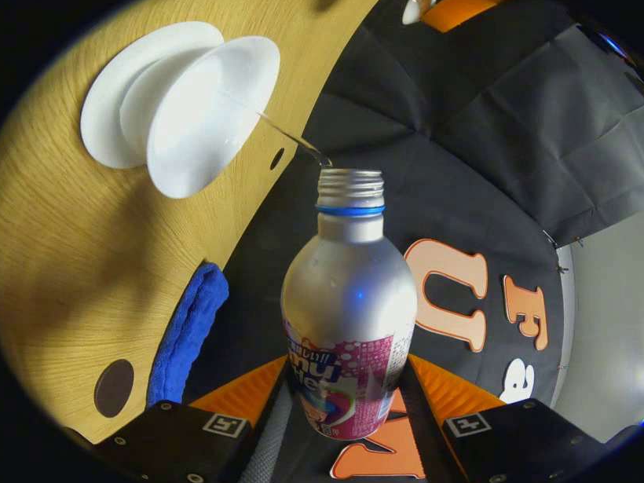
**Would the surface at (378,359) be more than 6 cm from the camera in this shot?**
yes

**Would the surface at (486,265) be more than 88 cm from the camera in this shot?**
no

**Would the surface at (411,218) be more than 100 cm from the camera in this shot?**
no

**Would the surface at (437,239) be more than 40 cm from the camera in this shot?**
yes

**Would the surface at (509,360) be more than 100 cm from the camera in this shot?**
no

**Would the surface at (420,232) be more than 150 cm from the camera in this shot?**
no

